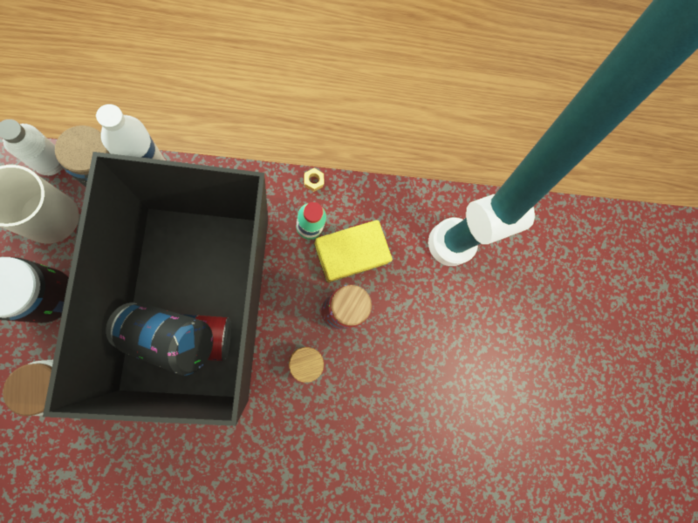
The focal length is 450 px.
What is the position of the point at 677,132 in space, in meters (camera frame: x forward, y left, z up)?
(2.059, -1.498, 0.591)

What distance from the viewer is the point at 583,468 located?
78.2 centimetres

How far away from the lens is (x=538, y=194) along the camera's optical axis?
1.719 feet

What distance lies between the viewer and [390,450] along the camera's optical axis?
0.738m

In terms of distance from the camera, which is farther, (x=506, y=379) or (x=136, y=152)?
(x=506, y=379)

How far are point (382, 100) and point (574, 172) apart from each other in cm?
88.0

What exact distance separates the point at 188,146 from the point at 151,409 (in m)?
1.361

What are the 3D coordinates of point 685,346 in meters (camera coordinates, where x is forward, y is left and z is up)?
(0.853, -0.636, -0.161)

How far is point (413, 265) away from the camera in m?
0.799

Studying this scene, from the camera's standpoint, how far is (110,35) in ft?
5.674

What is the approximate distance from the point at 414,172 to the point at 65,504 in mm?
1527

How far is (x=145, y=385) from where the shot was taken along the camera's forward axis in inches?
27.39

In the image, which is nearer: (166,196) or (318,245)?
(166,196)

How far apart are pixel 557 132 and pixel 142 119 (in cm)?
163.8

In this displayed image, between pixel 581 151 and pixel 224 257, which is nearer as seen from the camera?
pixel 581 151

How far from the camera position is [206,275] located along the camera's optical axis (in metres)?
0.739

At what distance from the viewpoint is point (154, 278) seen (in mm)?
725

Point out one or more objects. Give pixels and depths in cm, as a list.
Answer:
- bottle [30, 146]: 65.1 cm
- cylinder [306, 364]: 69.6 cm
